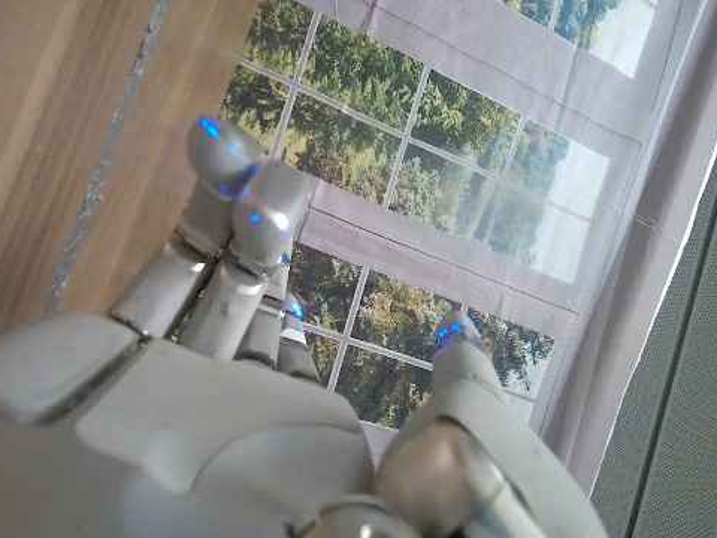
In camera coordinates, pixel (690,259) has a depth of 52 inches.
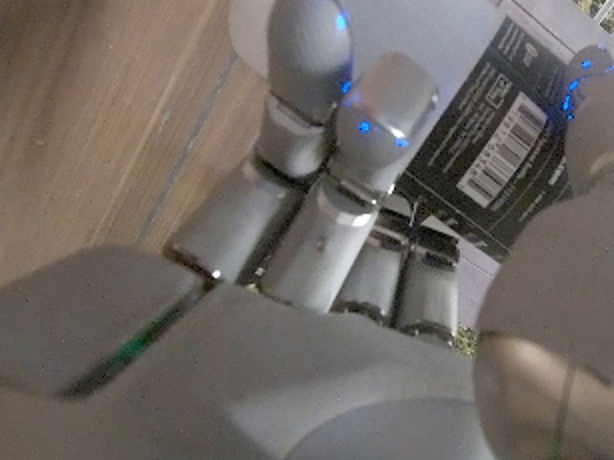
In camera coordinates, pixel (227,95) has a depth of 18 inches.
